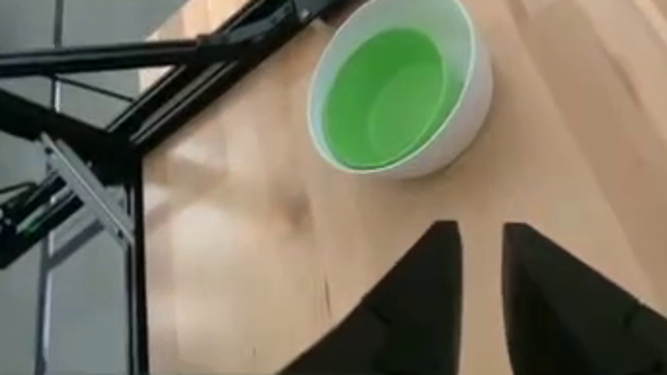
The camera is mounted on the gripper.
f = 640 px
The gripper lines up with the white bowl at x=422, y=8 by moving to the left.
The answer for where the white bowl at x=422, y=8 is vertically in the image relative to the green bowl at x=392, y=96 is up.
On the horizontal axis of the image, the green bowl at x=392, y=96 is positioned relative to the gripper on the left.
